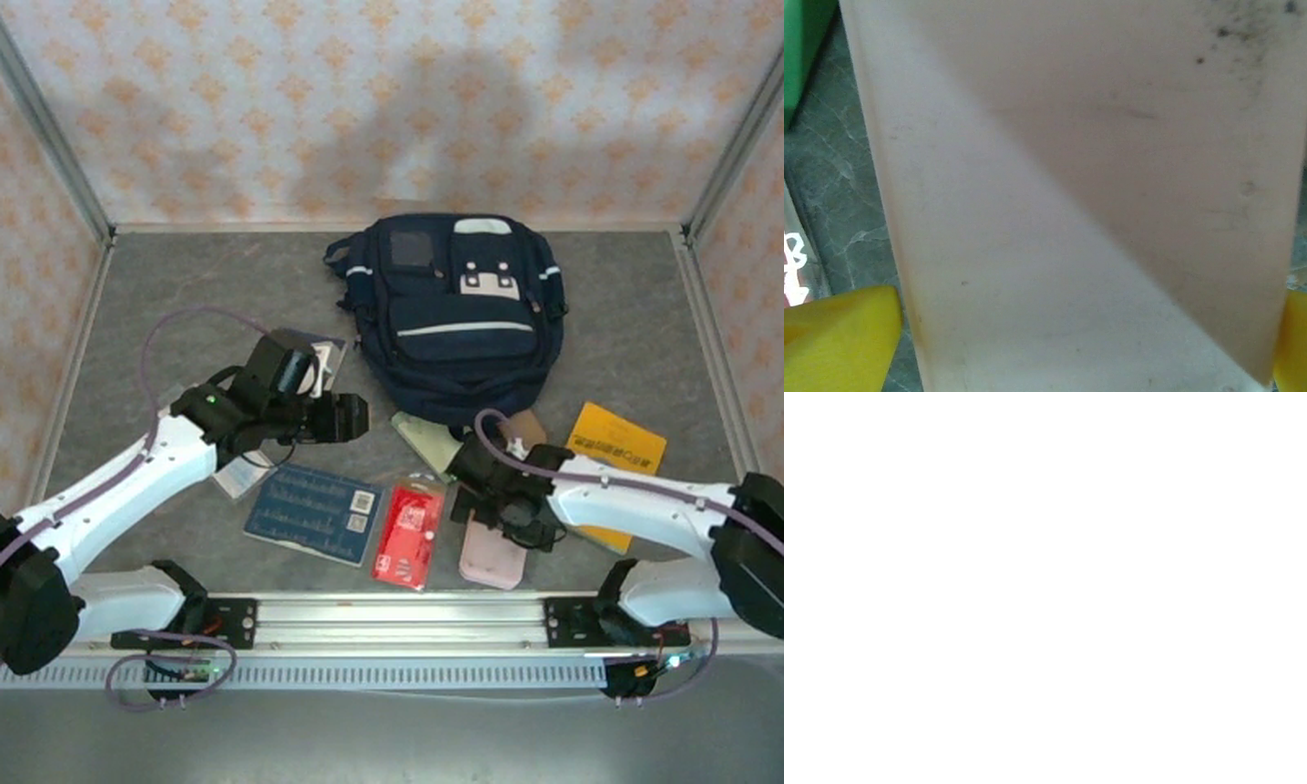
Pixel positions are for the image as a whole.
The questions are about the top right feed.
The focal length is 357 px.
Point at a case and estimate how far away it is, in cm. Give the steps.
Position in the image: (1085, 164)
Opposite edges: (876, 172), (1301, 172)
Size in pixels = 1301 - 876 = 425 px
Actual size: about 8.7 cm
Distance = focal length * actual size / size in pixels = 357 * 8.7 / 425 = 7.3 cm
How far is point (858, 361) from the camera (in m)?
0.08
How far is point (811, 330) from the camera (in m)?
0.07
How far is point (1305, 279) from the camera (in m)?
0.10
